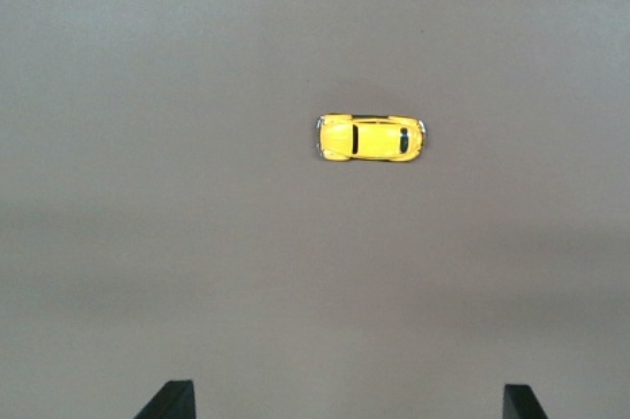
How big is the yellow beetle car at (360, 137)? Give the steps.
Physical size ~ 11.0 cm
Edges: (319, 136), (424, 139)
Apparent size = sqrt((424 - 319)**2 + (139 - 136)**2) = 105 px
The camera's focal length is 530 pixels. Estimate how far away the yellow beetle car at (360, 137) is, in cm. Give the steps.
Distance from the camera = focal length * physical size / apparent size = 530 * 11.0 / 105 = 55.5 cm
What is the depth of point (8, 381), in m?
0.61
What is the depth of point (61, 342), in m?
0.60
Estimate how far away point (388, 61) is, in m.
0.55
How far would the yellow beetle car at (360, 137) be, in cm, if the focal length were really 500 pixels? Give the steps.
Distance from the camera = focal length * physical size / apparent size = 500 * 11.0 / 105 = 52.4 cm
